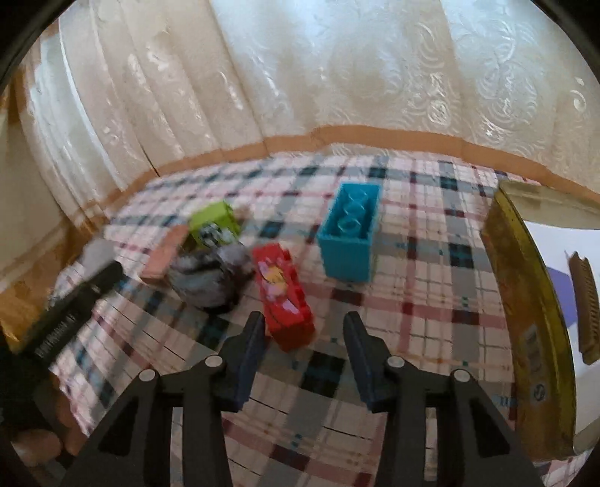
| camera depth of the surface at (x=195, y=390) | 0.06 metres. |
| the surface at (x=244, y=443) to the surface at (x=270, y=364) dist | 0.05 metres. |
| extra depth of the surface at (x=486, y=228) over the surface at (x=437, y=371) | 0.04 metres. |
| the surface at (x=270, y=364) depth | 0.13 metres. |
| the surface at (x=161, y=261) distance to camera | 0.19 metres. |
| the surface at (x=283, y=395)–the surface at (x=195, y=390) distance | 0.07 metres. |
